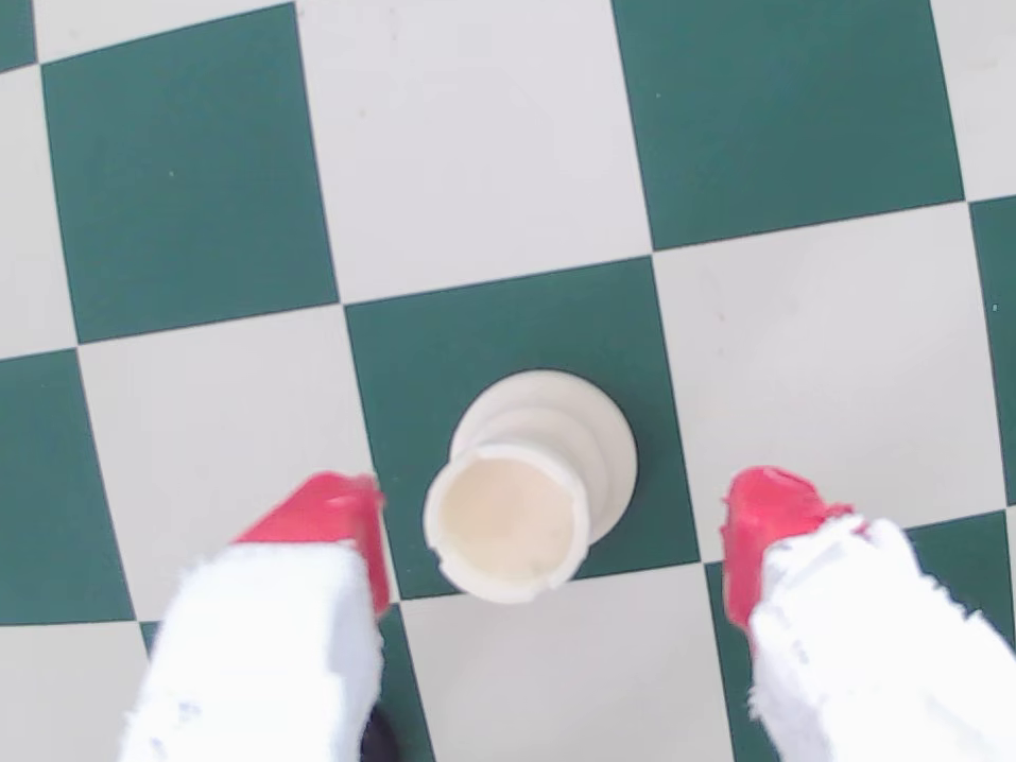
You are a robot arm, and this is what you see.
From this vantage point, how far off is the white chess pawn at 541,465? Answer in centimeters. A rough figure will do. 12
